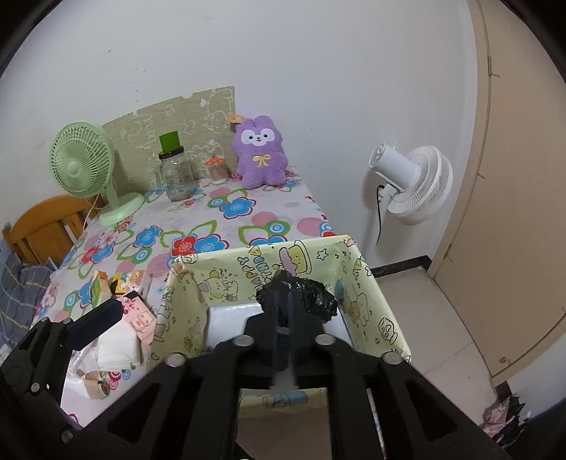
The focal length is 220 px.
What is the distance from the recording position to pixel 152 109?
477 mm

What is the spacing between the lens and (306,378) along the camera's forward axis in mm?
65

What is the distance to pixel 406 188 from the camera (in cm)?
58.6

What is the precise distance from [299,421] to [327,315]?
12.2cm

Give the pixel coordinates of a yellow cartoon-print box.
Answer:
[371,304]

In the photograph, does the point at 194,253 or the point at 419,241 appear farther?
the point at 419,241

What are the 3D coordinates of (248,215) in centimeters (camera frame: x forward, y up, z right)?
(45.2, 5.7, -6.8)

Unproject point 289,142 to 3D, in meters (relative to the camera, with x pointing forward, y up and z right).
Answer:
(0.633, 0.314, 0.026)

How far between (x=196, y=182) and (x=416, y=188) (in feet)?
2.196

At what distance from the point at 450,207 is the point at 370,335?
44.60 inches

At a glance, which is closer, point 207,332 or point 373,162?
point 207,332

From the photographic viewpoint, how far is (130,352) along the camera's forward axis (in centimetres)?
20.3

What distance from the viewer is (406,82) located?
1.707ft

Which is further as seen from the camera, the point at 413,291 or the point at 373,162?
the point at 413,291

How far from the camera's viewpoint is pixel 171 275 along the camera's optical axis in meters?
0.195

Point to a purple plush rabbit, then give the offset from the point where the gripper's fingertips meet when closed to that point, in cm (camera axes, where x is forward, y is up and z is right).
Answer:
[260, 156], offset (39.2, 25.5, -5.4)

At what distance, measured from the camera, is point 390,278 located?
46.77 inches

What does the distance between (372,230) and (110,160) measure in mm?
1003

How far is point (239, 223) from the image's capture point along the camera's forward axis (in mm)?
433
